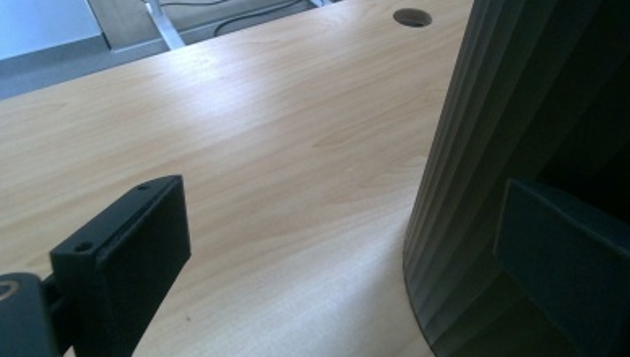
i need the depth for point column 20, row 83
No need to be exact. Spell it out.
Answer: One hundred thirty-three centimetres.
how far away is point column 276, row 122 from the camera in this shot
No need to be exact. Spell it out.
Answer: Thirty-two centimetres.
Is point column 145, row 177 or point column 93, row 258 the nearer one?
Answer: Point column 93, row 258.
Which one is closer up, point column 255, row 190 or point column 25, row 62?
Answer: Point column 255, row 190.
Point column 439, row 86 — depth? No need to be exact. Spell it out.
Answer: Thirty-five centimetres.
Any idea how far point column 20, row 83 is from point column 255, row 190? No need to be exact. Spell it out.
Answer: One hundred fifty-seven centimetres.
What's the as-the-crow-flies distance from point column 145, row 177 to point column 25, row 62? No need to be exact. Spell it out.
Answer: One hundred fifty centimetres.
